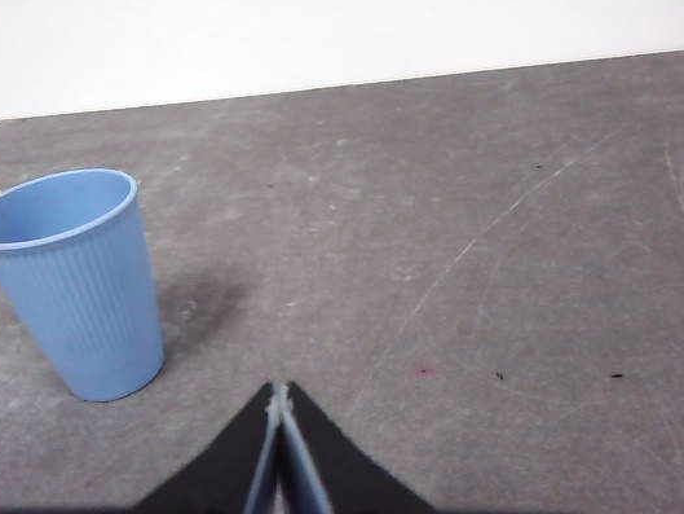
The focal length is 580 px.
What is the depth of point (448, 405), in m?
0.28
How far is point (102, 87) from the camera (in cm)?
78.3
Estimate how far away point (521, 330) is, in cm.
31.4
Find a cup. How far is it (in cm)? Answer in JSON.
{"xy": [58, 241], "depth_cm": 25.7}
